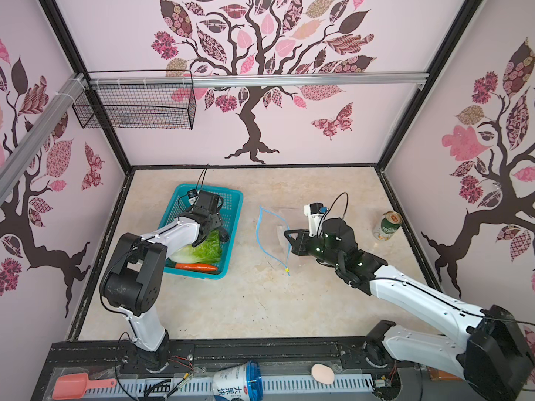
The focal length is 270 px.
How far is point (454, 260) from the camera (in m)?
0.860
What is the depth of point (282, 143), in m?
1.198
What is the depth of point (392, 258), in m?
0.957
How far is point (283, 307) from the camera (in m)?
0.853
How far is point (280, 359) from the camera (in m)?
0.770
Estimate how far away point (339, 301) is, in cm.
85.7
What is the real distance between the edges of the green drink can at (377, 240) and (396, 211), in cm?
12.3
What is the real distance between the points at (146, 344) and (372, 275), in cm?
52.8
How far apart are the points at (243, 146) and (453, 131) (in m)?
0.760
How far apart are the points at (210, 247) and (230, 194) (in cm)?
22.9
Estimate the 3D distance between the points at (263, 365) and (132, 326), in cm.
39.7
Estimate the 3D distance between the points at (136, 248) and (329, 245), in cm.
42.8
